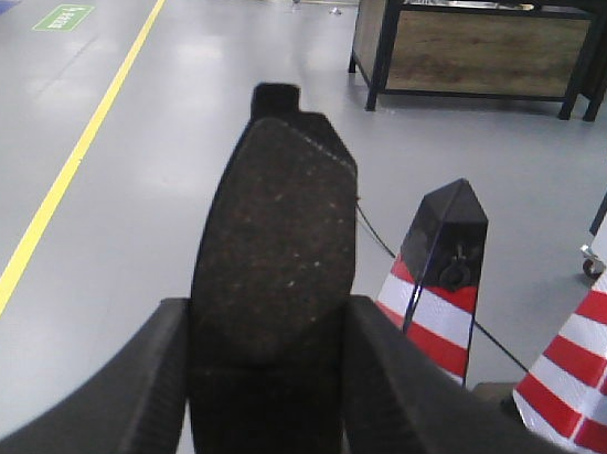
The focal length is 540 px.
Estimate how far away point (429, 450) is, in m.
0.068
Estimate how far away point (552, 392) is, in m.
1.118
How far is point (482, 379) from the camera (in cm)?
140.0
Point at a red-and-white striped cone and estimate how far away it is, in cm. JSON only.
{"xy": [428, 290], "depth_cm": 94.3}
